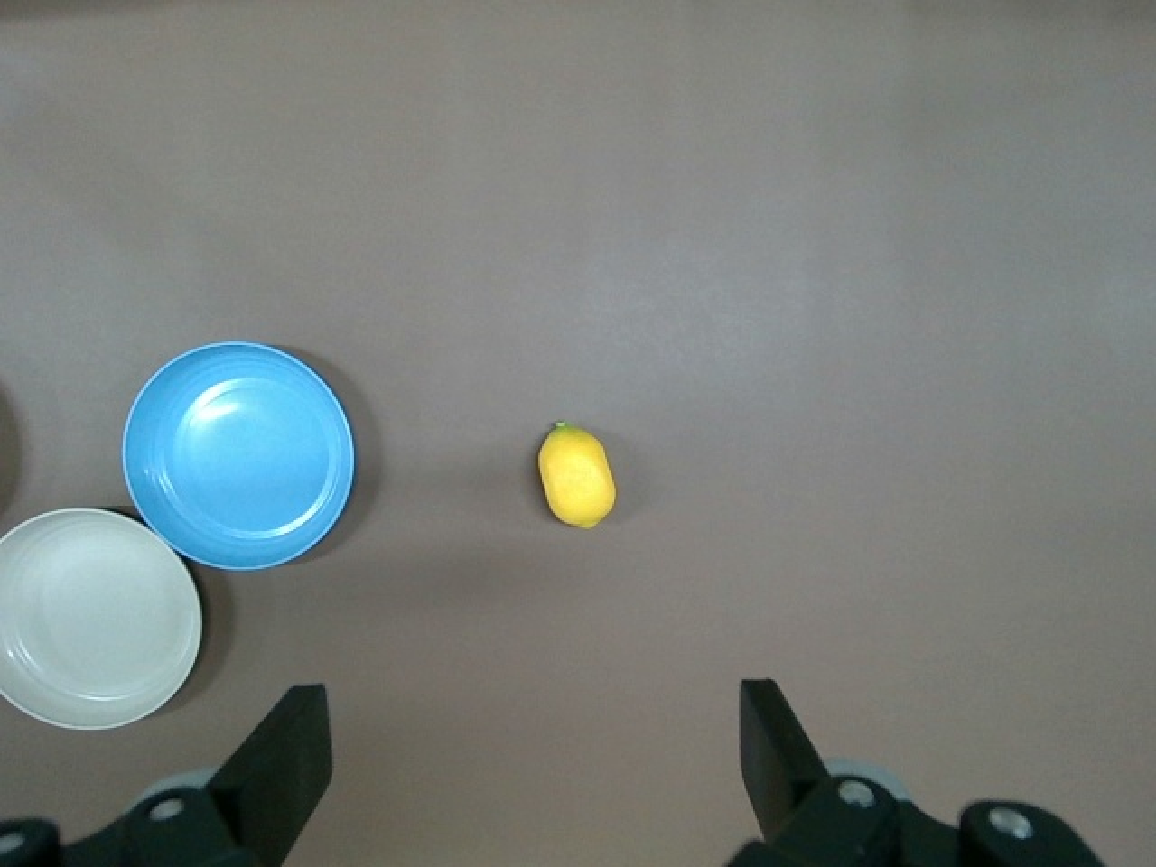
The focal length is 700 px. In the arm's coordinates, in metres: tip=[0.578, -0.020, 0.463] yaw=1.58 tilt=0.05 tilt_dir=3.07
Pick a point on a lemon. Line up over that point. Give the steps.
Lemon: pixel (571, 456)
Going straight down, the gripper lands at: (562, 476)
Error right in the image ≈ 0.008 m
Error up in the image ≈ 0.016 m
Image right, in the arm's axes = (cos(yaw), sin(yaw)) = (cos(1.58), sin(1.58)) = (-0.009, 1.000)
Image up, in the arm's axes = (-sin(yaw), cos(yaw)) = (-1.000, -0.009)
Move = error right × image right + error up × image up = 0.008 × (-0.009, 1.000) + 0.016 × (-1.000, -0.009) = (-0.016, 0.008) m
New position = tip + move = (0.578, -0.020) + (-0.016, 0.008) = (0.562, -0.012) m
Distance to move = √((-0.016)² + 0.008²) = 0.018 m
Lined up before moving (within 0.02 m)? 0.018 < 0.02, so yes
